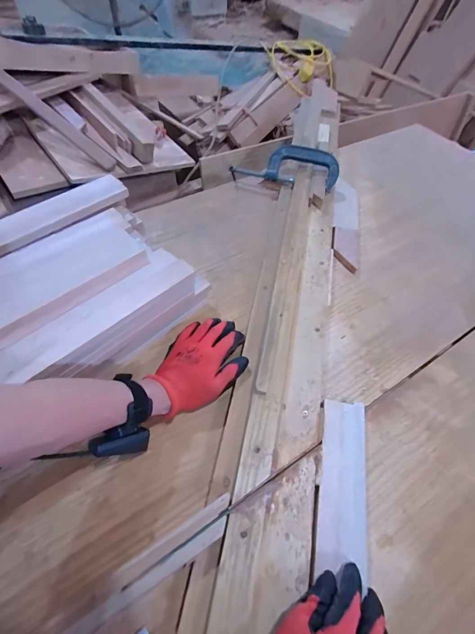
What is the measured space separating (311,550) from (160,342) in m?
0.363

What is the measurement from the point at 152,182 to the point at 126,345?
32.16 inches

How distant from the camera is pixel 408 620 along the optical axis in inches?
13.92

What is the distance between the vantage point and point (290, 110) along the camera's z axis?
1456 mm

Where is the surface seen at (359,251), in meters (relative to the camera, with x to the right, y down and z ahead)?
(0.269, -0.144, 0.697)

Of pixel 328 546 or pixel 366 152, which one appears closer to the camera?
pixel 328 546

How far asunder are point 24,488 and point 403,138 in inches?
51.38

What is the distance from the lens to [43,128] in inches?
38.57

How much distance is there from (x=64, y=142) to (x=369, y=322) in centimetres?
103.9

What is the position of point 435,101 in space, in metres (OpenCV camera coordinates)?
(0.948, -1.032, 1.516)

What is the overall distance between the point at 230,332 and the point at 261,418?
154 millimetres

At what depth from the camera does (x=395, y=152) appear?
3.246ft

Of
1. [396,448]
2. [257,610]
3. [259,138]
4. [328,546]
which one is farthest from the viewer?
[259,138]

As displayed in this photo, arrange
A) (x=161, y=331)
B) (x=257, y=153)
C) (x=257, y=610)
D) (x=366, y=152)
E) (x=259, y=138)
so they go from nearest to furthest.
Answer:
(x=257, y=610), (x=161, y=331), (x=366, y=152), (x=257, y=153), (x=259, y=138)

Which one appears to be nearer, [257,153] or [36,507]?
[36,507]

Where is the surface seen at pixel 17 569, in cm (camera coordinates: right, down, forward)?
(-25.1, 28.7, 36.0)

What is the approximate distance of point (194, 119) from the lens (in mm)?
1458

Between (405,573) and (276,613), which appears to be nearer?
(276,613)

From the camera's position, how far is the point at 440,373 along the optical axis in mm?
541

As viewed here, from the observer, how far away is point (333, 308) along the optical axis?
1.975 ft

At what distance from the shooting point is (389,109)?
1533mm

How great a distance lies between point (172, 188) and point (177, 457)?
3.355 feet

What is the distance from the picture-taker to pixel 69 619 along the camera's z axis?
31.1 cm
